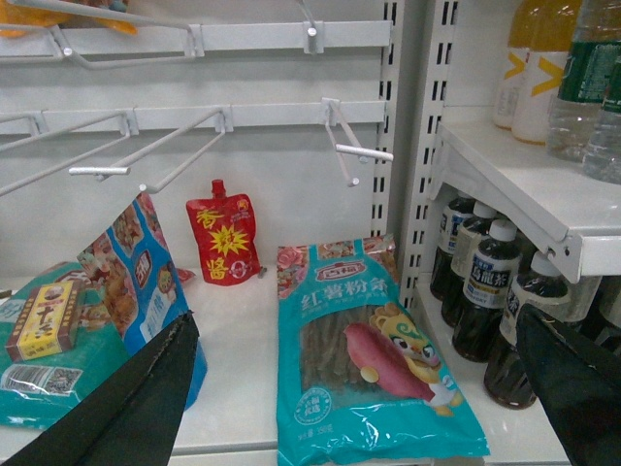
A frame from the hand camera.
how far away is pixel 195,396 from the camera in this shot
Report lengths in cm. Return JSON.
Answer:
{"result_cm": 44.0}
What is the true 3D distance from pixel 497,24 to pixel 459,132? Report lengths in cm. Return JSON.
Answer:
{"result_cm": 15.5}
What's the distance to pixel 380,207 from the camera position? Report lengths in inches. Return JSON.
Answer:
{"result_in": 26.1}
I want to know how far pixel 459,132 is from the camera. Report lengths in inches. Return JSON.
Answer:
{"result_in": 20.6}
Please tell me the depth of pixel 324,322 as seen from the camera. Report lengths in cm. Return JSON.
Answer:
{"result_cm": 50.0}
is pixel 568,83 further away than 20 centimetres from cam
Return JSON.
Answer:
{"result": true}
